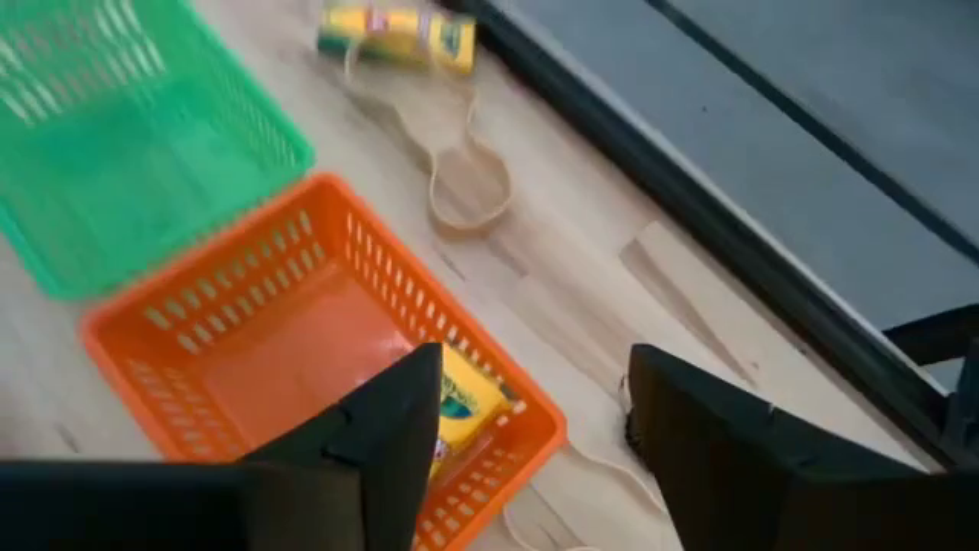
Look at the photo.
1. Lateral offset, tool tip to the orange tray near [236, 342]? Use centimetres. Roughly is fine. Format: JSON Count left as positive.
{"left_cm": 13}
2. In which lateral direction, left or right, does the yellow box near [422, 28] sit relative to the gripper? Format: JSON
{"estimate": "left"}
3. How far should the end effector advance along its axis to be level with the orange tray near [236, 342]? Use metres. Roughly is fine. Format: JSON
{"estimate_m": 0.11}
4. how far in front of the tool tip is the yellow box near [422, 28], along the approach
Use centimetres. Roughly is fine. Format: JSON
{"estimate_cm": 25}
